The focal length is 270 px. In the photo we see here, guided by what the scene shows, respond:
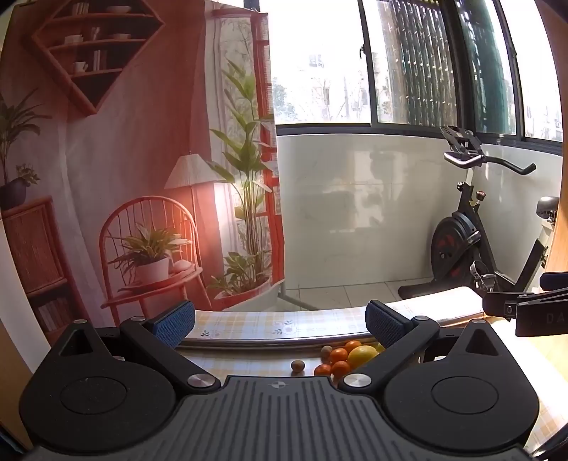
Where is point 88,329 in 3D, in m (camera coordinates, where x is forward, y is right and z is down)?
(0.073, -0.068, 0.032)

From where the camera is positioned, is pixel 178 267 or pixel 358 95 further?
pixel 358 95

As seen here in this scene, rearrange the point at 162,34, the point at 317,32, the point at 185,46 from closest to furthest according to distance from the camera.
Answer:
the point at 162,34, the point at 185,46, the point at 317,32

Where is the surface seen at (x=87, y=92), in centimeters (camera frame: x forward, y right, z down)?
(60.9, -64.1, -49.3)

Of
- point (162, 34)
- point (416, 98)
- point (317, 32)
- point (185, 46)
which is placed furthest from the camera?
point (416, 98)

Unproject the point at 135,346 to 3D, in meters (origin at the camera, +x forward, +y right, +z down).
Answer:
(0.073, -0.047, 0.035)

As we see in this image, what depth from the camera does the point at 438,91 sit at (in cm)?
146.9

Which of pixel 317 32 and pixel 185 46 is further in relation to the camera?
pixel 317 32

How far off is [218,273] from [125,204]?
52.7 centimetres

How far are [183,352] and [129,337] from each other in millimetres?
559

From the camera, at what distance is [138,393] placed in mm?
50

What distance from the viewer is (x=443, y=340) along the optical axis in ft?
0.26

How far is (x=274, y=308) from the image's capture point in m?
1.48

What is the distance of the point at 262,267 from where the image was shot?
1346 mm

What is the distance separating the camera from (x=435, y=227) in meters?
1.59

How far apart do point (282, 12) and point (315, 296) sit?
6.207ft

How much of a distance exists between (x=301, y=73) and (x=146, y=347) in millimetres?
1733

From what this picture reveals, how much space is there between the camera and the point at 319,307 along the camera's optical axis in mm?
1545

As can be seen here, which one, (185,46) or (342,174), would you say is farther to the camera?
(342,174)

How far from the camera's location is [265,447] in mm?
40

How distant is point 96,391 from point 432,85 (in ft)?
7.12

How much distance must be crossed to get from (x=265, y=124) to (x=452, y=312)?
109.9 cm

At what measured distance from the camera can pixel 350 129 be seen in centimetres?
148.4
